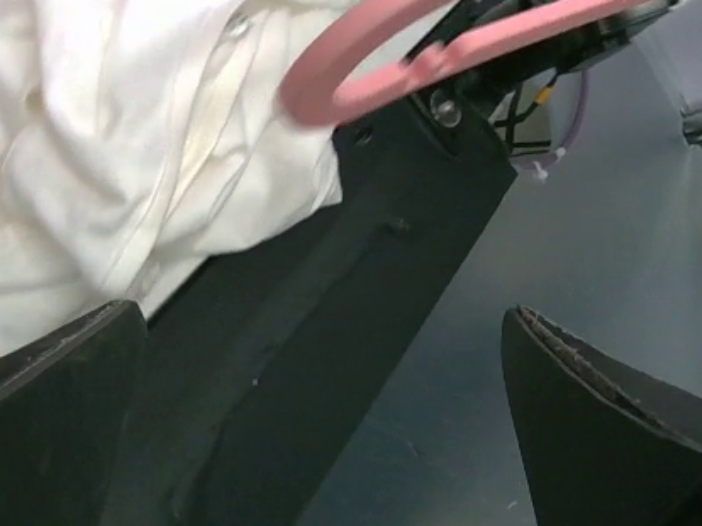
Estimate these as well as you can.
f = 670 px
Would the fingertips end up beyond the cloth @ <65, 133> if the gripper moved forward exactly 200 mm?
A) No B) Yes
B)
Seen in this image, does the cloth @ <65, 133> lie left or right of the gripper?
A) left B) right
A)
